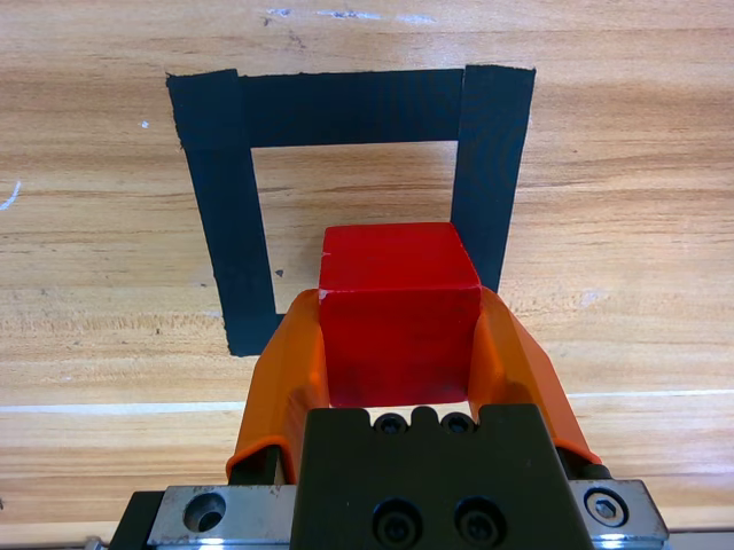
Jaw opening for the red cube?
Answer:
Roughly 0.039 m.
How far away does the red cube sit from the point where this was shot?
Answer:
Roughly 0.109 m.
